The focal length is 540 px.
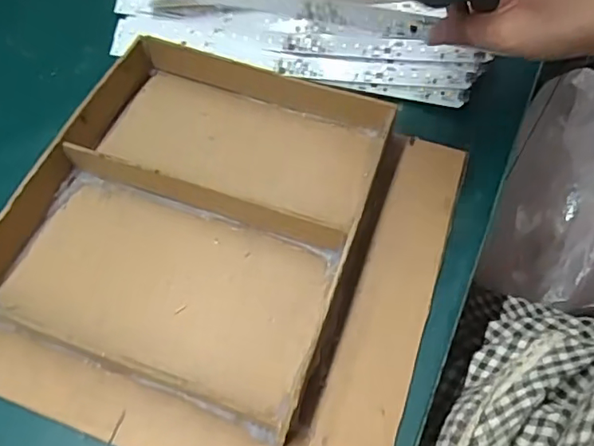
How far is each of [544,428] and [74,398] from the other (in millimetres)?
258

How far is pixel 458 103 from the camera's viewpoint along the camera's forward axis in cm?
40.1

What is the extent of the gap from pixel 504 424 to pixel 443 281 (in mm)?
86

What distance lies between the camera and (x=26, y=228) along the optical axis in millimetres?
335

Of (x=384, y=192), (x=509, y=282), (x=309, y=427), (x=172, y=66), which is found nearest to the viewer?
(x=309, y=427)

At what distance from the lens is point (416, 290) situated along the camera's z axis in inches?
13.08

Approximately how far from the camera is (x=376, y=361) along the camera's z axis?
1.009 ft

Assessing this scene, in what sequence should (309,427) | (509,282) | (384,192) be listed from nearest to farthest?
(309,427)
(384,192)
(509,282)

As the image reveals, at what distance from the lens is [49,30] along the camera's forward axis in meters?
0.450

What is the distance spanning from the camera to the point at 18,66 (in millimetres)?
435

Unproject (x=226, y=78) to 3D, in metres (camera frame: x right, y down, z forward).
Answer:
(-0.054, -0.109, 0.399)

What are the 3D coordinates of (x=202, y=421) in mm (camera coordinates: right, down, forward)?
(-51, 106, 291)

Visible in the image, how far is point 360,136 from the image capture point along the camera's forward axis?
0.390 m

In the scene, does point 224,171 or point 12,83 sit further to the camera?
point 12,83

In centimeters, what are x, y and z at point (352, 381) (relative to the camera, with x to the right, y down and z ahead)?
(3.0, 8.7, 30.1)

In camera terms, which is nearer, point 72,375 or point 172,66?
point 72,375

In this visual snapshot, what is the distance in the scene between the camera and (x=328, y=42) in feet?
1.383

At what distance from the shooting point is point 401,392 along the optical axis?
30.1cm

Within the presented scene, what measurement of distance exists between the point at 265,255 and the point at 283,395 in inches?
3.39

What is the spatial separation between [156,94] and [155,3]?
0.095 m

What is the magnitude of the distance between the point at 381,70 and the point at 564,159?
0.500 m

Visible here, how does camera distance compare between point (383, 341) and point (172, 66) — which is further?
point (172, 66)

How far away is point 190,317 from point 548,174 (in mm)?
655
